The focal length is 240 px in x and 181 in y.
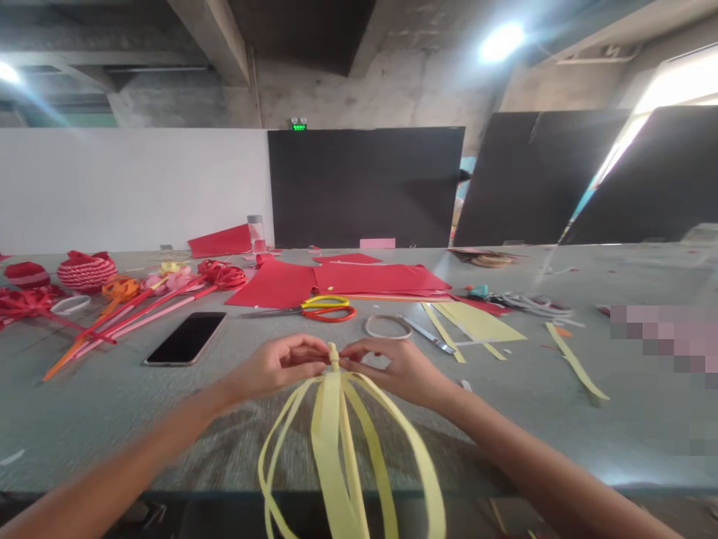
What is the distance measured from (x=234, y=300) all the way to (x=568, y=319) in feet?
2.267

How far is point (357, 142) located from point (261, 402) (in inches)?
45.15

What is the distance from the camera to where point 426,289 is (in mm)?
636

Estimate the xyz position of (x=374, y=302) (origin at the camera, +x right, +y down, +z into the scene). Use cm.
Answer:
(3.1, 10.0, 55.4)

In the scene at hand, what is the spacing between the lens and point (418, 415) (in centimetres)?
29.0

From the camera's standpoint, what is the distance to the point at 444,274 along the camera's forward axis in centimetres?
78.5

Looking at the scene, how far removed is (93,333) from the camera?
0.340m

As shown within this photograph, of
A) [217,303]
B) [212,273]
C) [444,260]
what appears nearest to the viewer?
[217,303]

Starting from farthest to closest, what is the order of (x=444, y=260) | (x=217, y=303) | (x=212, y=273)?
(x=444, y=260) > (x=212, y=273) > (x=217, y=303)

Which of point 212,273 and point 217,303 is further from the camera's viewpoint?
point 212,273

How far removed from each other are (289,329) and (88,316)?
0.451 metres

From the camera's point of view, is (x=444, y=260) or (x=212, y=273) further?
(x=444, y=260)

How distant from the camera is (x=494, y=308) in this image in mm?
577

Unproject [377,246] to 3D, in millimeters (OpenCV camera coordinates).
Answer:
(74, -135, 1068)

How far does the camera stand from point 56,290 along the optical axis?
0.483m

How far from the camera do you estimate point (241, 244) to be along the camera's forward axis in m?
0.907

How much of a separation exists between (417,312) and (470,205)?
2.406 feet

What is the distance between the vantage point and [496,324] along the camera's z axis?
50.9 centimetres

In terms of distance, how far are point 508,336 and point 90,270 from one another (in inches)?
36.78

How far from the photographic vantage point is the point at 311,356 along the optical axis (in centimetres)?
27.1

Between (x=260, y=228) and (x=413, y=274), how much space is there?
1.979ft

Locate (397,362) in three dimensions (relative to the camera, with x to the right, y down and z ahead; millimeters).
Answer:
(37, 123, 249)
